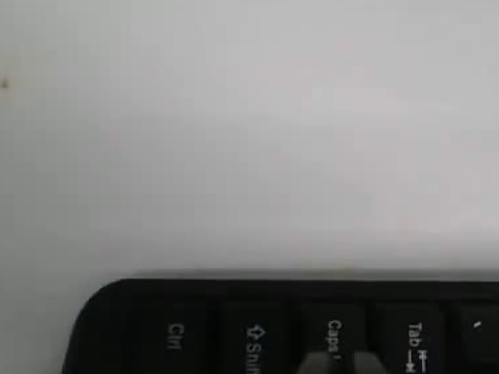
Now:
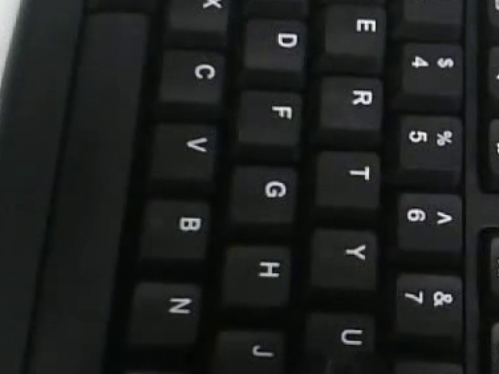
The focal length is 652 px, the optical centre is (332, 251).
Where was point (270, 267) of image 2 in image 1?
out of view
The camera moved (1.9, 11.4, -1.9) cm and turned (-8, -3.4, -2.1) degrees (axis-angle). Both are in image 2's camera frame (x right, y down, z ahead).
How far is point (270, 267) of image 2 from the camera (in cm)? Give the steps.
In image 1: out of view, so can't triangulate
Depth by eye ≈ 14.2 cm
